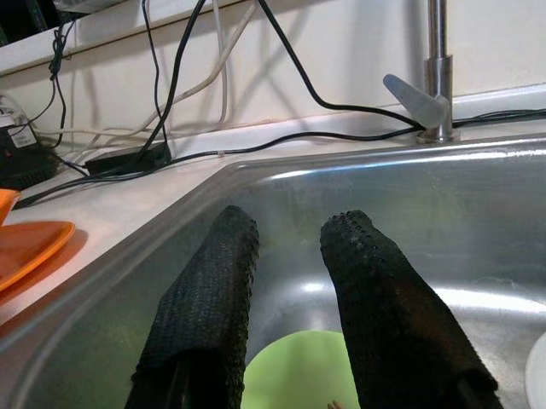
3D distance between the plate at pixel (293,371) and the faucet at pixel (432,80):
0.325 m
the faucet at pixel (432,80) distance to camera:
0.351 m
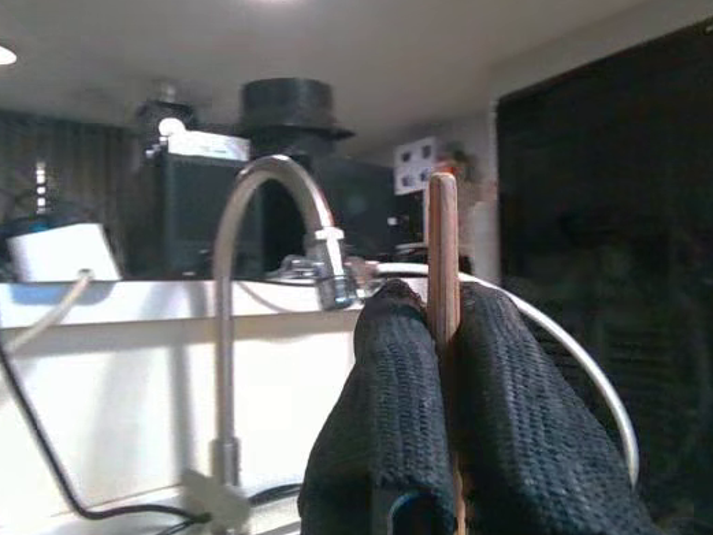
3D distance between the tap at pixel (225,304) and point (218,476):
0.155 m
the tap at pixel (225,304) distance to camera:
0.507 m
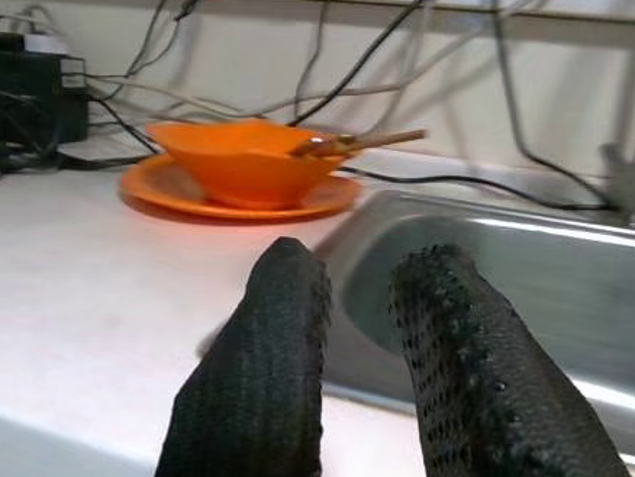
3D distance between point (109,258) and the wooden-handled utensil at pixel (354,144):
0.215 m
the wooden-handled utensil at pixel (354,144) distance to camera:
0.483 m
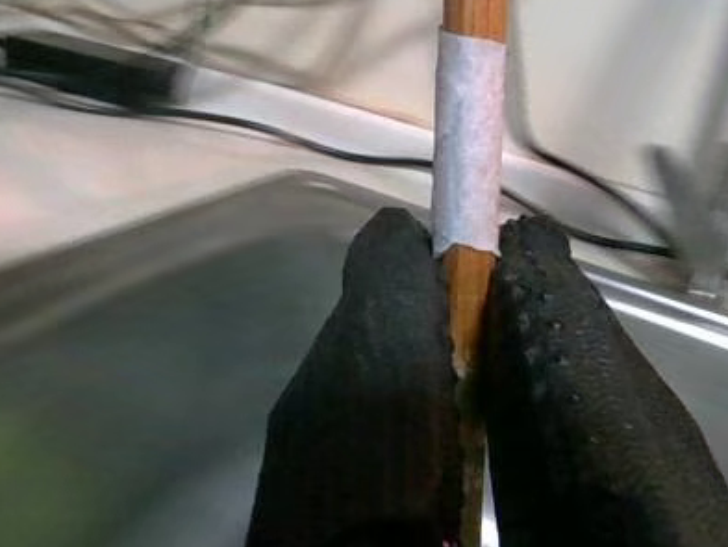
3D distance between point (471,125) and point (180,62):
0.521 m
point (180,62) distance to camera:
0.561 m
